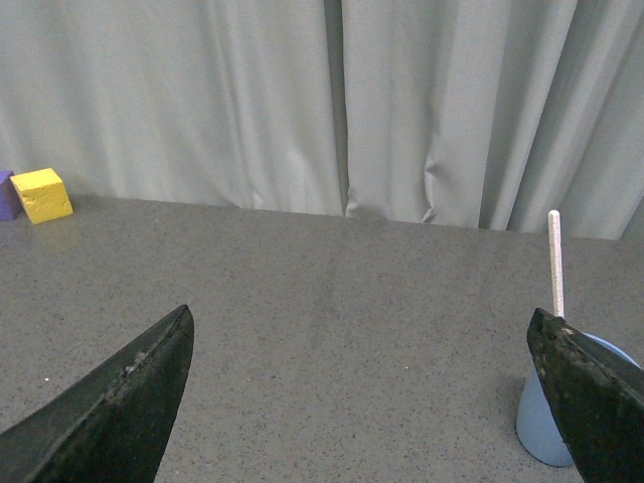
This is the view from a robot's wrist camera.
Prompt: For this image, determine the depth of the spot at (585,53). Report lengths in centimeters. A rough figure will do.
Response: 54 cm.

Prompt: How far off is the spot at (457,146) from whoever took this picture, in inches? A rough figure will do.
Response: Somewhere near 24 in.

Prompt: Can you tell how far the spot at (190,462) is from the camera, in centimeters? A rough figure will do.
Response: Roughly 34 cm.

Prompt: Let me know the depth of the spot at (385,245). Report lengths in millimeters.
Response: The depth is 637 mm.

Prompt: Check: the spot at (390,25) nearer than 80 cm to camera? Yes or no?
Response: Yes.

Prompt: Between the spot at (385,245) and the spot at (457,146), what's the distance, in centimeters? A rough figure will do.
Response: 18 cm

